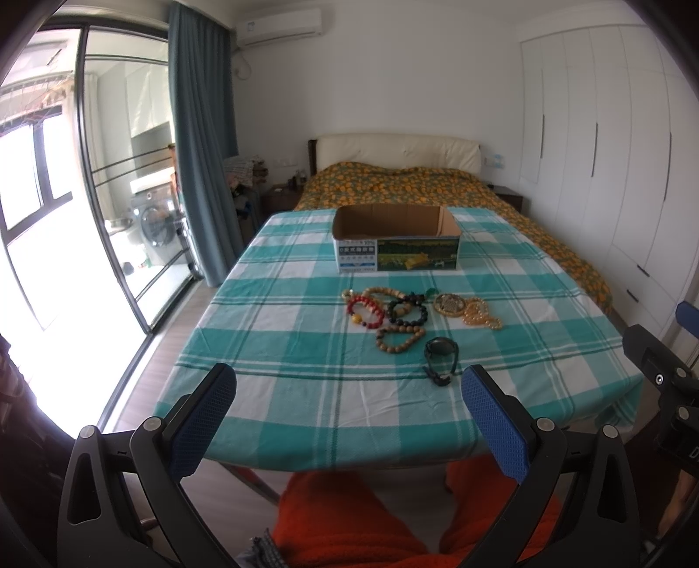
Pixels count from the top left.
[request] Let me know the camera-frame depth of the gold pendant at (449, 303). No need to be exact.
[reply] approx. 48 centimetres
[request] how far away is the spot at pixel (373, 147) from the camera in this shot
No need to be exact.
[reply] approx. 230 centimetres
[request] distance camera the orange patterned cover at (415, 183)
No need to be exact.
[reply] approx. 220 centimetres
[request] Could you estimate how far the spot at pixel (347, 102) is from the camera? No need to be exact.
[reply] approx. 218 centimetres
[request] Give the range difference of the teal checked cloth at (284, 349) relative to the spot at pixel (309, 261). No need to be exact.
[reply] approx. -24 centimetres
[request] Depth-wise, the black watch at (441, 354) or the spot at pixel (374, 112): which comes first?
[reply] the black watch at (441, 354)
